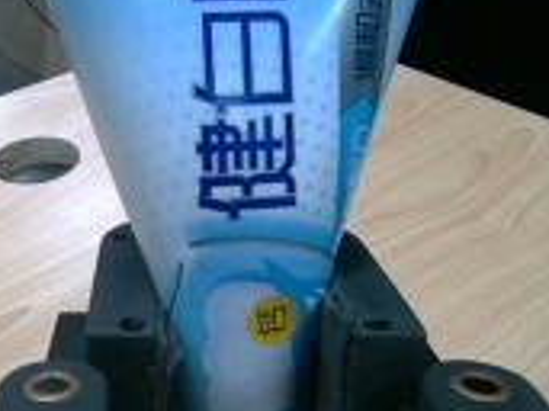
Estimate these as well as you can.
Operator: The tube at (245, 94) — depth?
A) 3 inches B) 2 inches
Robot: A
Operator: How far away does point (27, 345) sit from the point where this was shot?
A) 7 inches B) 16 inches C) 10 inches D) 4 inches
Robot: C
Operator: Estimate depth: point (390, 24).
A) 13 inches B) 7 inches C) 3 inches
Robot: C
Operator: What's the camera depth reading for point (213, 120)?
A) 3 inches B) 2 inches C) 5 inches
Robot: A
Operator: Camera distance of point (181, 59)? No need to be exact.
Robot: 3 inches
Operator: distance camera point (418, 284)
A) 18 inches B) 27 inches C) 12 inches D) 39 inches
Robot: C
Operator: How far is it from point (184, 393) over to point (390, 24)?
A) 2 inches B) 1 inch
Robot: A
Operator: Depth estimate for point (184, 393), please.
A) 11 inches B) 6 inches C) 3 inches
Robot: C
